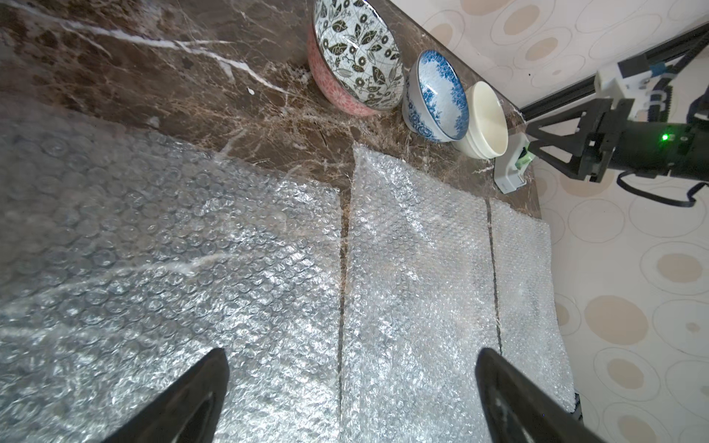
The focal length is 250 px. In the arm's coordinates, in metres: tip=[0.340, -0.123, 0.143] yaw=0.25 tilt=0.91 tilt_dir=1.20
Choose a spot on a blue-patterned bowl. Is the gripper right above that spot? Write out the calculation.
Blue-patterned bowl: at (432, 119)
Going straight down, the gripper lands at: (252, 322)
Offset right in the picture ~ 0.177 m
Offset up in the picture ~ 0.210 m
Picture right, in the arm's axes = (cos(yaw), sin(yaw)) = (cos(0.25), sin(0.25)) = (0.969, 0.247)
Picture up, in the arm's axes = (-sin(yaw), cos(yaw)) = (-0.247, 0.969)
Move = offset right * picture right + offset up * picture up = 0.177 * (0.969, 0.247) + 0.210 * (-0.247, 0.969) = (0.120, 0.247) m
Goal = tip + move = (0.340, -0.123) + (0.120, 0.247) = (0.460, 0.124) m
Distance to move = sqrt(0.120**2 + 0.247**2) = 0.275 m
Lined up (within 0.02 m)? 0.275 >= 0.02, so no
